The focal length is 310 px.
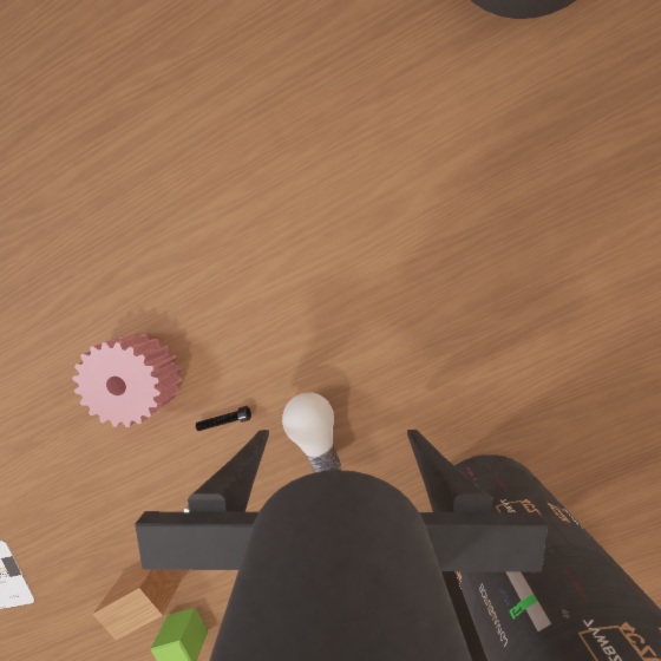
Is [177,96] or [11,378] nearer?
[177,96]

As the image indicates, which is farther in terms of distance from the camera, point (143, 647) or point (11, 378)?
point (143, 647)

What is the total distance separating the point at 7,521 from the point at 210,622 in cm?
16.1

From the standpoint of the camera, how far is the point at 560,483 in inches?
7.55

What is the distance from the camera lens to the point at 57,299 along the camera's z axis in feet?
0.613

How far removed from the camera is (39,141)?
171 mm

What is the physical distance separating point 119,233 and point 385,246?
153 mm

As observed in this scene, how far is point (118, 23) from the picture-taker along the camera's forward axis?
0.522ft

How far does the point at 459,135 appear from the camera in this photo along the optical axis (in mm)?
161

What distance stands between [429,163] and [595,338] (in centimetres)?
13.6

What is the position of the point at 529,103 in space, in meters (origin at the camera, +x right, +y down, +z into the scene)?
(0.101, -0.115, 0.156)

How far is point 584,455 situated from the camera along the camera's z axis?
0.188 metres

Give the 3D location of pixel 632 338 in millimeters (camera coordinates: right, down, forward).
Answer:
(171, 4, 174)

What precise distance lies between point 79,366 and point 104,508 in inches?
4.42

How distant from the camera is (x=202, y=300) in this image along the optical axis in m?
0.183

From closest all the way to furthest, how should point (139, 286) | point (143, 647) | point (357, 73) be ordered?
point (357, 73)
point (139, 286)
point (143, 647)

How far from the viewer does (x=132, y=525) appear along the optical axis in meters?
0.213
